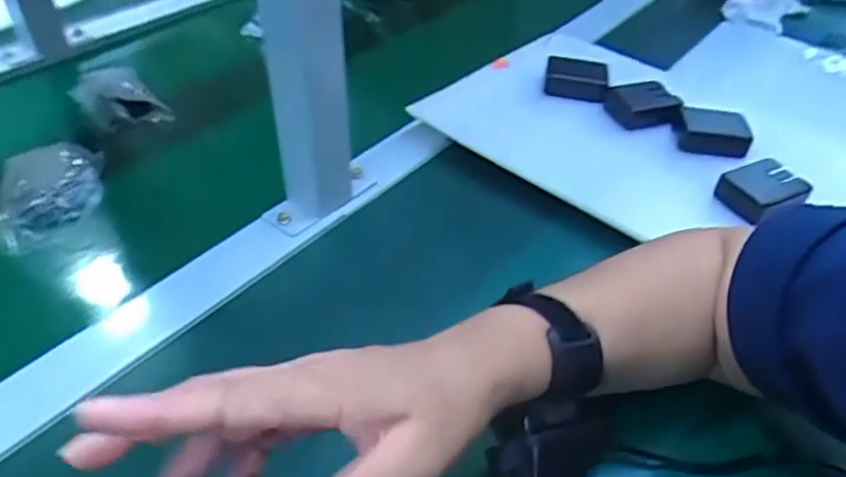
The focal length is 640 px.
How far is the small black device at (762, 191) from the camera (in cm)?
50.6
